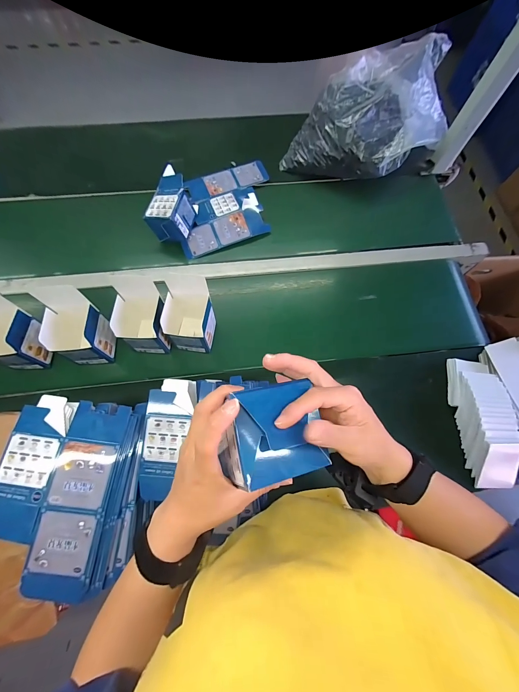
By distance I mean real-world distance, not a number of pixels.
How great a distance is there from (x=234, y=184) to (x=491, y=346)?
2.434 feet

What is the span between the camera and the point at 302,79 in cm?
166.6

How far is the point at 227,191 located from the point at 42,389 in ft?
2.171

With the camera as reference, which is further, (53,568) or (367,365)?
(367,365)

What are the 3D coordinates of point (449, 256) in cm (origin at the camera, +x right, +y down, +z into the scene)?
(49.4, -23.1, 72.4)

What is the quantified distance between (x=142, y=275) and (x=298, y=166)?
1.703 feet

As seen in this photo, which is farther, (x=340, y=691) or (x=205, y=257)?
(x=205, y=257)

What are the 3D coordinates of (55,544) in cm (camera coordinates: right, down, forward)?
(-27.5, 26.7, 37.7)

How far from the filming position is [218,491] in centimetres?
23.5

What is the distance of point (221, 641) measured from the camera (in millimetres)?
179

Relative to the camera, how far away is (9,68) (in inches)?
66.87

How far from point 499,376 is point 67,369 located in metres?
0.939

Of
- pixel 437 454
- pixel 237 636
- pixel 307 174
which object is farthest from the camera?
pixel 307 174

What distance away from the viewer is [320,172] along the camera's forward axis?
0.766m

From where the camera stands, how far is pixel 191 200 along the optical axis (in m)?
0.752

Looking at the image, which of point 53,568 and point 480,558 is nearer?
point 480,558

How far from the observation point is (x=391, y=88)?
708 millimetres

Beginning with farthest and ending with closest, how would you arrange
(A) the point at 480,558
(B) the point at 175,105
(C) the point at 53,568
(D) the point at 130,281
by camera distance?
(B) the point at 175,105 → (D) the point at 130,281 → (C) the point at 53,568 → (A) the point at 480,558

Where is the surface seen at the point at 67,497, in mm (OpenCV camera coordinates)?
(-268, 211, 390)

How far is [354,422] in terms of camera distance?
0.244m

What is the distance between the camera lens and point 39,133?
87.6 centimetres

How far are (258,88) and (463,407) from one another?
2187 mm

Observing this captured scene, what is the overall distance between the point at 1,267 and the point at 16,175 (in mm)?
301
